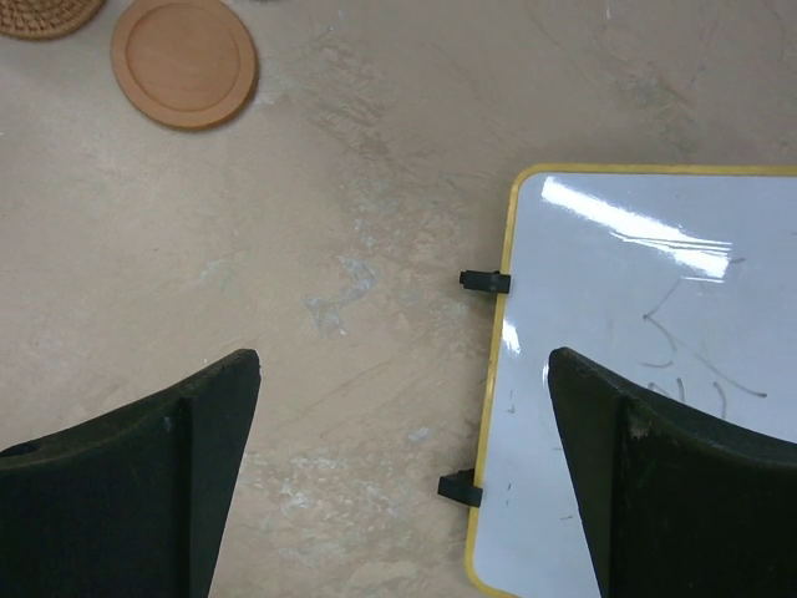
How far to the side of the end effector does the whiteboard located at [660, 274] lie? Report lengths in centimetres. Use signs: + is right. +16
After going 20 cm forward, am I still short of the whiteboard? (yes/no) No
What's the distance between the gripper's fingertips and the coaster located at [183, 59]? Report lengths in centimetres. 28
